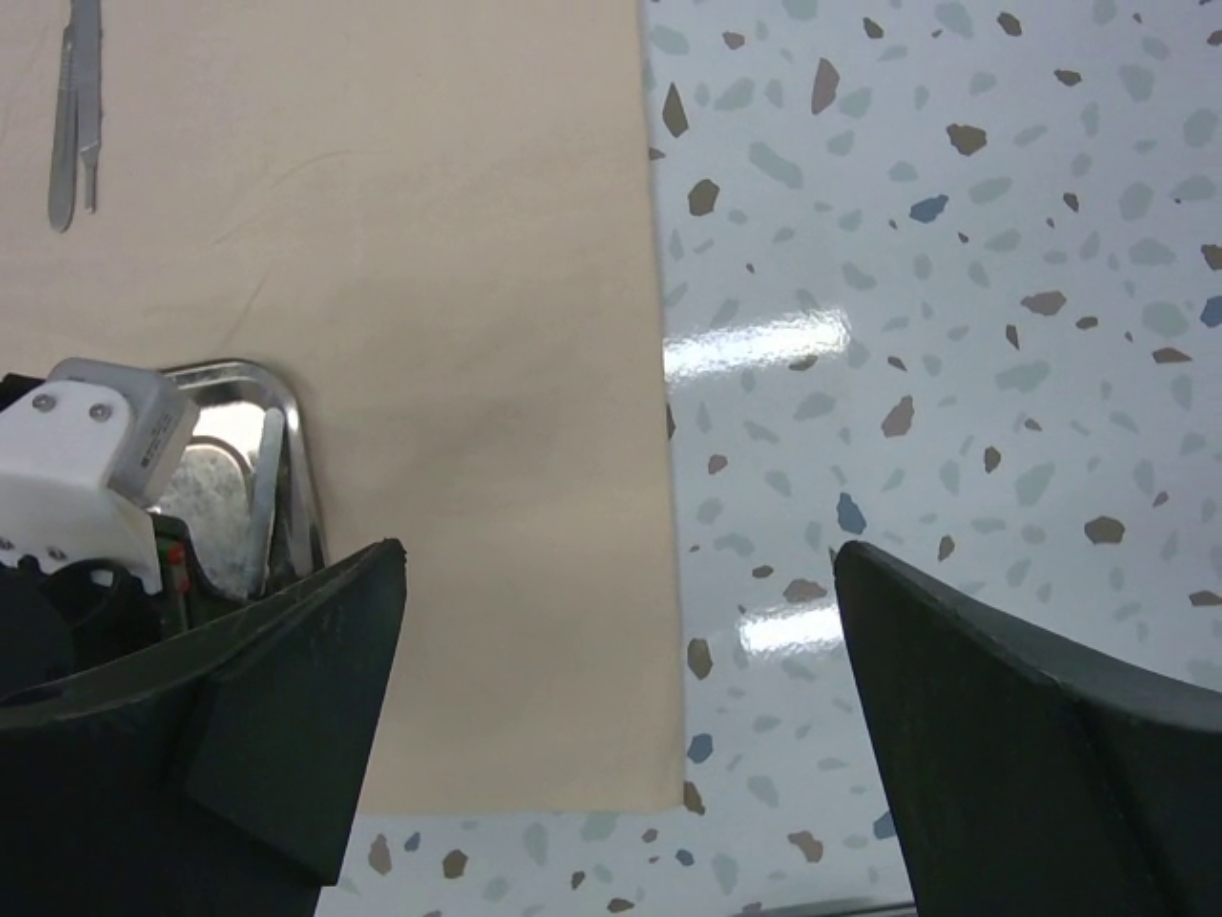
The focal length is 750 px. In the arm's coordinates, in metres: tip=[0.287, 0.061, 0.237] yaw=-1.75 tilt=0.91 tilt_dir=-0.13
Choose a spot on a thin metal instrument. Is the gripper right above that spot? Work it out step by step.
Thin metal instrument: pixel (62, 195)
Spot straight below the gripper: (655, 522)
Error right in the image ≈ -0.307 m
Error up in the image ≈ 0.168 m
Image right, in the arm's axes = (cos(yaw), sin(yaw)) = (cos(-1.75), sin(-1.75)) = (-0.178, -0.984)
Image up, in the arm's axes = (-sin(yaw), cos(yaw)) = (0.984, -0.178)
Move = error right · image right + error up · image up = -0.307 · (-0.178, -0.984) + 0.168 · (0.984, -0.178) = (0.220, 0.272) m
Goal = tip + move = (0.287, 0.061) + (0.220, 0.272) = (0.507, 0.333) m
Length of the move = √(0.220² + 0.272²) = 0.350 m
Lined up (within 0.02 m)? 0.350 ≥ 0.02, so no
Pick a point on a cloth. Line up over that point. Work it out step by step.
Cloth: pixel (375, 199)
Spot straight below the gripper: (655, 522)
Error right in the image ≈ -0.140 m
Error up in the image ≈ 0.162 m
Image right, in the arm's axes = (cos(yaw), sin(yaw)) = (cos(-1.75), sin(-1.75)) = (-0.178, -0.984)
Image up, in the arm's axes = (-sin(yaw), cos(yaw)) = (0.984, -0.178)
Move = error right · image right + error up · image up = -0.140 · (-0.178, -0.984) + 0.162 · (0.984, -0.178) = (0.184, 0.109) m
Goal = tip + move = (0.287, 0.061) + (0.184, 0.109) = (0.471, 0.170) m
Length of the move = √(0.184² + 0.109²) = 0.214 m
Lined up before the move (within 0.02 m)? 0.214 ≥ 0.02, so no
